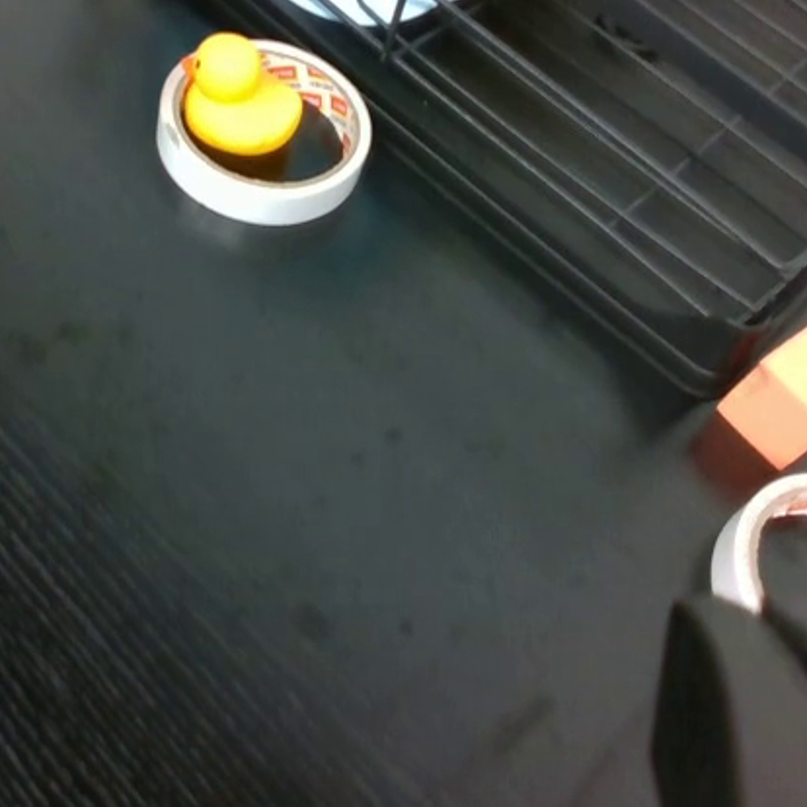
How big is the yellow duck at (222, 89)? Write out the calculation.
Actual size ≈ 5.5 cm
Endpoints: (191, 55), (278, 150)
Apparent size = √((278 − 191)² + (150 − 55)²) = 129 px
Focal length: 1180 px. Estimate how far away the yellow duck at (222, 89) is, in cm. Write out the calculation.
Depth = focal length × actual size / apparent size = 1180 × 5.5 / 129 = 50.3 cm
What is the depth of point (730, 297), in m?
0.489
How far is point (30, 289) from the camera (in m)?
0.463
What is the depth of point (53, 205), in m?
0.486
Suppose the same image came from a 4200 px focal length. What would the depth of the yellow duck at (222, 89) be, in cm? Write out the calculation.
Depth = focal length × actual size / apparent size = 4200 × 5.5 / 129 = 179.1 cm
